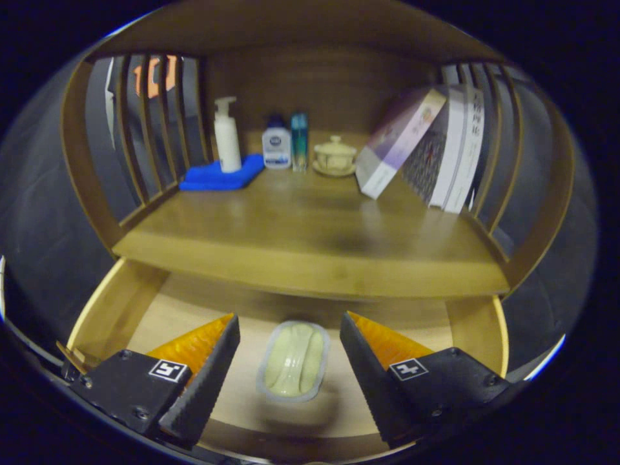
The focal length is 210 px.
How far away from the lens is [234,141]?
351mm

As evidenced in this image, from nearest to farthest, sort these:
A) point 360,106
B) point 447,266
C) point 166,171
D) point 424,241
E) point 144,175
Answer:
point 447,266 < point 424,241 < point 144,175 < point 166,171 < point 360,106

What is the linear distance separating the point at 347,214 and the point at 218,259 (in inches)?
6.90

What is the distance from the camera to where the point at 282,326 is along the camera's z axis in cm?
22.6

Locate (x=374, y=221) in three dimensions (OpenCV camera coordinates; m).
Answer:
(0.085, -0.016, 0.262)

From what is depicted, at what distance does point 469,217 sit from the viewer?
10.56 inches

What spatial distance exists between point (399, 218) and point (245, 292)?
250 millimetres

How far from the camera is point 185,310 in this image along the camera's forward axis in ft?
0.791

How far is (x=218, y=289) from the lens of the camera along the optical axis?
11.09 inches

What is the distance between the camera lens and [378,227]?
0.251 metres

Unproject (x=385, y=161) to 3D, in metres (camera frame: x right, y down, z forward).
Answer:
(0.114, -0.120, 0.275)

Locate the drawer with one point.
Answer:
(119, 316)

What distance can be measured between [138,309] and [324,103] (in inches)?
21.13

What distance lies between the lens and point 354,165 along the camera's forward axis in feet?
1.296

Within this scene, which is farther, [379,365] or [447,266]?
[447,266]

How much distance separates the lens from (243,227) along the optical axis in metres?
0.240

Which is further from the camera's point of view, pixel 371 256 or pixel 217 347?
pixel 371 256

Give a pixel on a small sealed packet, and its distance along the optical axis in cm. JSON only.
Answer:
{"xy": [294, 362], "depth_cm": 17.7}

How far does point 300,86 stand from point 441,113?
0.898 feet
